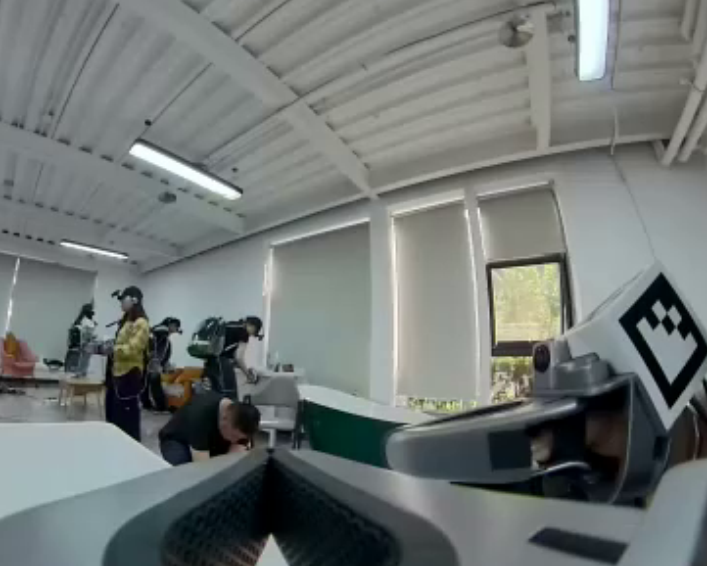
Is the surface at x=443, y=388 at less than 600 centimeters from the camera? Yes
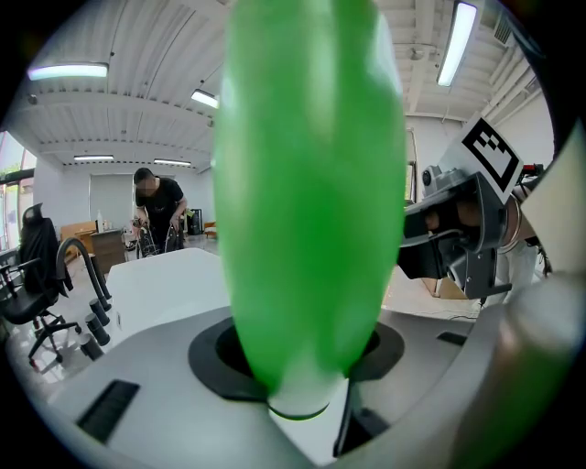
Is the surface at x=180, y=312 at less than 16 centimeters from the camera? No
